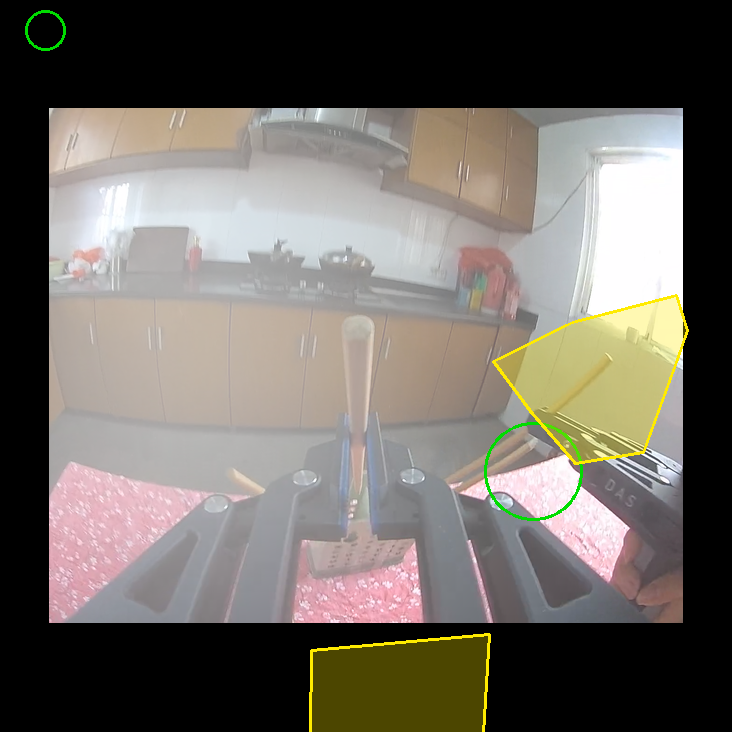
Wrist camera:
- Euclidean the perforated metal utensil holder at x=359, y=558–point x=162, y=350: 4.2 ft
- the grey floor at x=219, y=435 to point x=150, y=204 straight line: 4.9 ft
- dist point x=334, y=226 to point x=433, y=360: 3.4 ft
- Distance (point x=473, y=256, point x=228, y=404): 6.2 ft
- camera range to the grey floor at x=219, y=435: 4.5 ft
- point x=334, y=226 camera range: 5.5 ft
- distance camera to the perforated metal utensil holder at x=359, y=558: 0.9 ft
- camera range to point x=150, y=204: 4.0 ft
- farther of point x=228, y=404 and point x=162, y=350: Point x=228, y=404
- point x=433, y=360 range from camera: 5.3 ft
